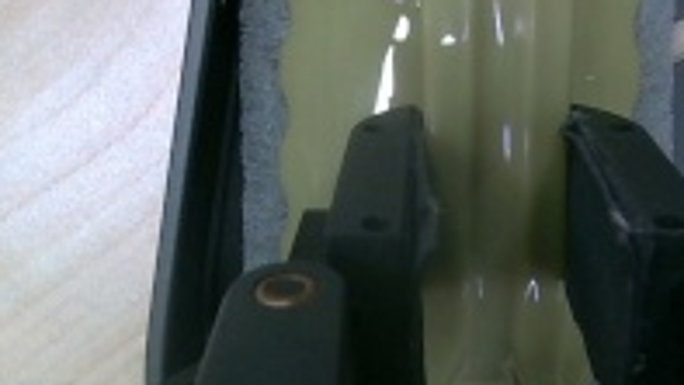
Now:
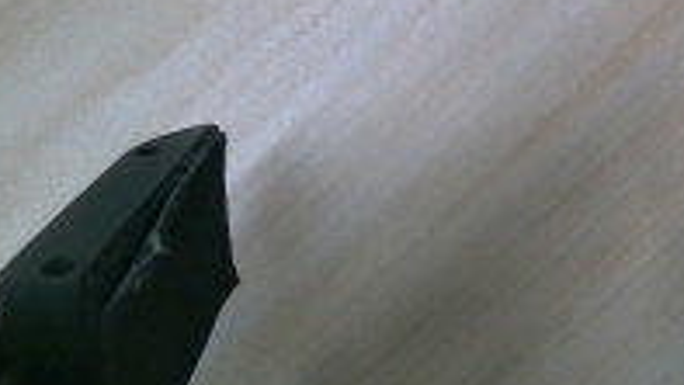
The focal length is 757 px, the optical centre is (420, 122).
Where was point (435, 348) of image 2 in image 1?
out of view
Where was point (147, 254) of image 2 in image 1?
on the gripper
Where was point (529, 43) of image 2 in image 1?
out of view
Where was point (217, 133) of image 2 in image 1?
on the gripper
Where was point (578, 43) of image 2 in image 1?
out of view
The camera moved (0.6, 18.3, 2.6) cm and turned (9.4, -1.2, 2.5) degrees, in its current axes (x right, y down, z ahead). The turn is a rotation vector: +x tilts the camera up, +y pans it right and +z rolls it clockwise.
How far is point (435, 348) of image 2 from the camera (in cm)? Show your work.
Same point in image 1: out of view, so can't triangulate
Depth by eye ≈ 12.2 cm
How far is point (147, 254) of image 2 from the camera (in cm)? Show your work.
Same point in image 1: it moves with the camera, so can't triangulate
Depth by eye ≈ 7.4 cm
